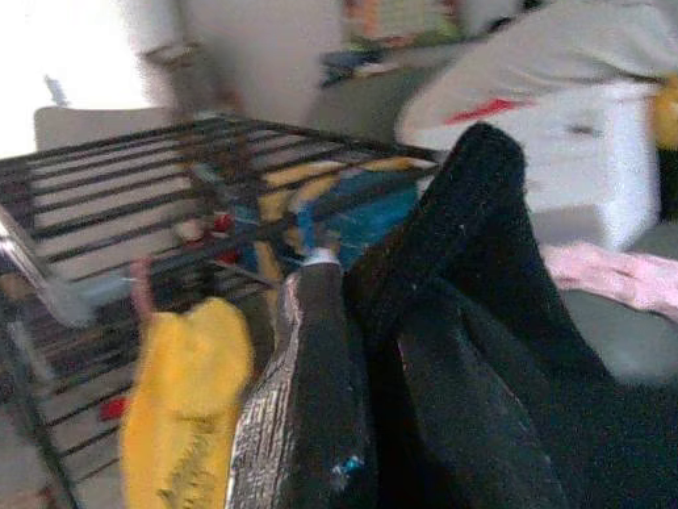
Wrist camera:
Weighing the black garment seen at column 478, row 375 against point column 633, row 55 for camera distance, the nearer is the black garment seen at column 478, row 375.
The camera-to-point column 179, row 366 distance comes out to 18.1 inches.
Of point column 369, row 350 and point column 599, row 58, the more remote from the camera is point column 599, row 58.
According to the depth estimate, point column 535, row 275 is 3.9 inches from the camera.
